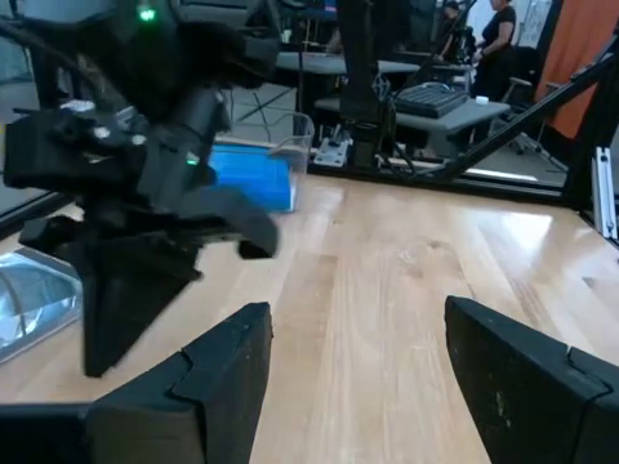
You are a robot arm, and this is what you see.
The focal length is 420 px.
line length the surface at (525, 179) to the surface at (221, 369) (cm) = 81.5
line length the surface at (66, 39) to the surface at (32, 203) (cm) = 33.8
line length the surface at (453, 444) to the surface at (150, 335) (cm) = 22.7
